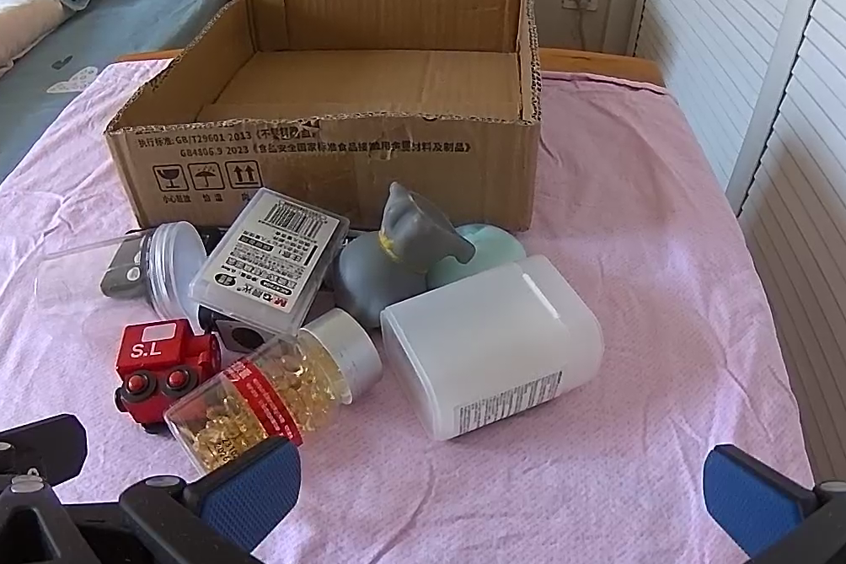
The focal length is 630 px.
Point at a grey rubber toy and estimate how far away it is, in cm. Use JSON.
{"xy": [382, 267], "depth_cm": 29.3}
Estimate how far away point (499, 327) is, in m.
0.27
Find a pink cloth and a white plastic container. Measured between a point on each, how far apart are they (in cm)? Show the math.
Pink cloth: pixel (569, 507), depth ≈ 25.5 cm
White plastic container: pixel (484, 347), depth ≈ 26.4 cm
Difference in the image plane ≈ 7.6 cm
Depth difference = 26.4 - 25.5 = 0.9 cm
Distance = √(difference in the image plane² + depth difference²) = √(7.6² + 0.9²) = 7.7 cm
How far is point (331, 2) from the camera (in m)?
0.48
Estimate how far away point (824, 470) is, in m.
0.56
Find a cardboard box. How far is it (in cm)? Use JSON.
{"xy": [321, 96], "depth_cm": 45.4}
